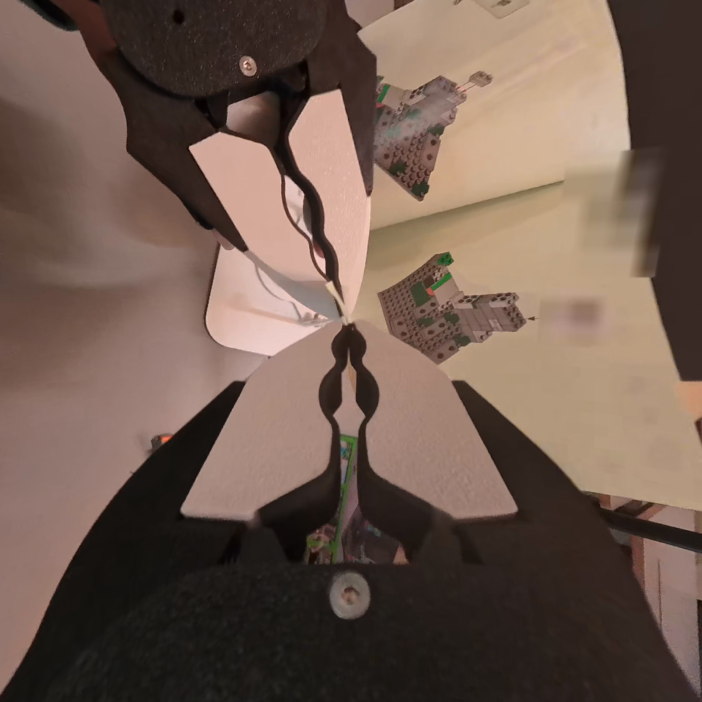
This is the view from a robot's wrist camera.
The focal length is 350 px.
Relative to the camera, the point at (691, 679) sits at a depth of 147.7 cm.
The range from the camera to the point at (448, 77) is 21.9 cm.
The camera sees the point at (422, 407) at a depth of 8.8 cm.
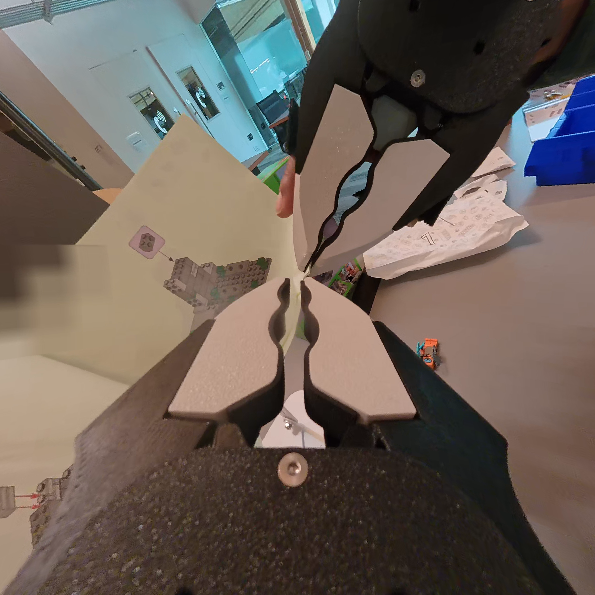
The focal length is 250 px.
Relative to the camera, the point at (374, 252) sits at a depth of 53.7 cm.
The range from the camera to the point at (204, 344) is 8.3 cm.
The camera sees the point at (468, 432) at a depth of 6.0 cm.
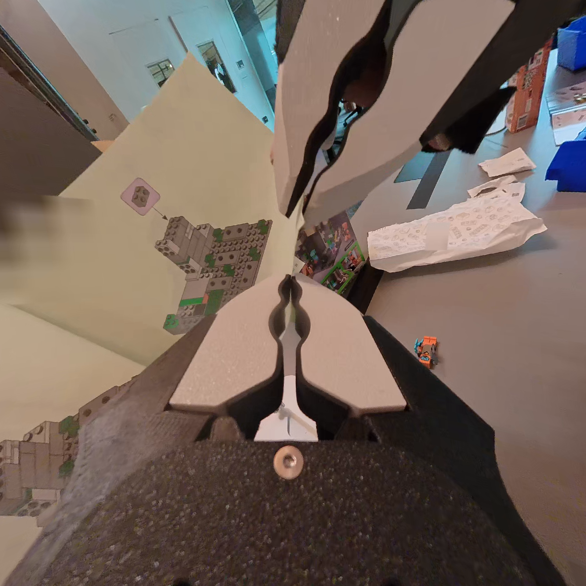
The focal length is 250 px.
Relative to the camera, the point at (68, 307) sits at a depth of 16.2 cm.
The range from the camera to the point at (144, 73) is 370.9 cm.
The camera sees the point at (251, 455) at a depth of 5.0 cm.
